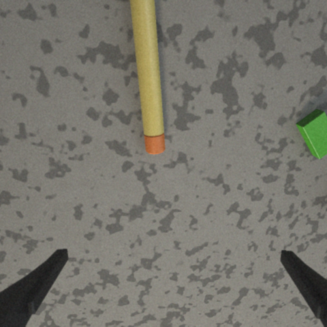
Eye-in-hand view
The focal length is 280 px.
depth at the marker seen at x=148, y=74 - 6.3 in
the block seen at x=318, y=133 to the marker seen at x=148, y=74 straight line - 5.0 in
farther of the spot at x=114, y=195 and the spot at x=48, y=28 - the spot at x=114, y=195
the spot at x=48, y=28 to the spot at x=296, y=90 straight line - 6.3 in
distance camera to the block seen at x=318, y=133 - 7.8 in
